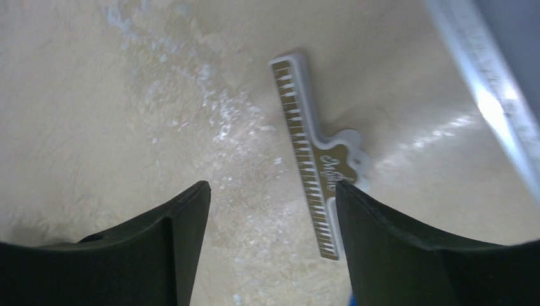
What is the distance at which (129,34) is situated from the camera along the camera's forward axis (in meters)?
0.190

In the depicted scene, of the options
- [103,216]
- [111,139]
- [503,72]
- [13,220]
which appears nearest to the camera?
[503,72]

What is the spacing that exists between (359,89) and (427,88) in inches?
1.47

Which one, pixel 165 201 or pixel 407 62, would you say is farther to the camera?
pixel 165 201

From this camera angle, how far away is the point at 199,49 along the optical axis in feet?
0.593

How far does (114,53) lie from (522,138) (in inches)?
10.51

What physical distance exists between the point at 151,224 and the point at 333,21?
139 mm

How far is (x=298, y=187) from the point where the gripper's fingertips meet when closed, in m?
0.055

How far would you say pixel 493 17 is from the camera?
0.446ft

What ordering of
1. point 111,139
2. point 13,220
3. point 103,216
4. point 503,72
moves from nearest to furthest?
point 503,72 < point 111,139 < point 103,216 < point 13,220

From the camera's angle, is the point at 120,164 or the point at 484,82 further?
the point at 120,164

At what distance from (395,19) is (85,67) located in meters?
0.219

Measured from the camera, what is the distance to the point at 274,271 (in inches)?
9.48

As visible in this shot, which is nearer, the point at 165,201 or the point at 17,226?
the point at 165,201

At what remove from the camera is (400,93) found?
160mm

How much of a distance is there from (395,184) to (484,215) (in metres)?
0.059

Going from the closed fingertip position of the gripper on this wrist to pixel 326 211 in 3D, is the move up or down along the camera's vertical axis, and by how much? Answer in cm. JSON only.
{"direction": "down", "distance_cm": 2.2}

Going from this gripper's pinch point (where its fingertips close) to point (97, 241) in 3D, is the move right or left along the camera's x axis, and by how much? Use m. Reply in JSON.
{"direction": "left", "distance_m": 0.043}

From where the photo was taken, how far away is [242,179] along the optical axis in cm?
21.1

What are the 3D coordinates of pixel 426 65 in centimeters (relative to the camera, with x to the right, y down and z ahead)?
(8.4, -5.1, 15.1)

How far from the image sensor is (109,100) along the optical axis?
0.215 meters

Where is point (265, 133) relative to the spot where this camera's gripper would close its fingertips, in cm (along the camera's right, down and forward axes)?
(-0.5, -3.2, 4.2)

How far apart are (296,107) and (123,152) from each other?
0.157 meters

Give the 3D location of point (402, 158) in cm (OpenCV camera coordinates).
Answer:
(8.0, 0.0, 17.4)

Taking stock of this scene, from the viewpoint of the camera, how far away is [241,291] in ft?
0.860

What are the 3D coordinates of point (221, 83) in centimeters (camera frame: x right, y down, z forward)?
(-3.6, -5.0, 18.6)

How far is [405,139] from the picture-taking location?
169 millimetres
